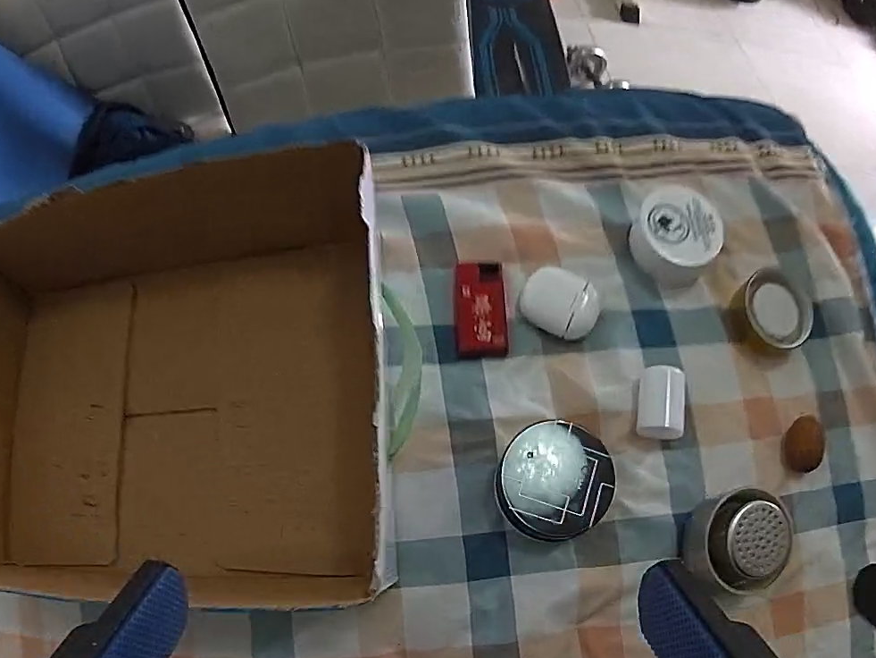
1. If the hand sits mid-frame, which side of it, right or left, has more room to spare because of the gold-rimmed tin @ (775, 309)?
left
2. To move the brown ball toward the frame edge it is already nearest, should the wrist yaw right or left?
left
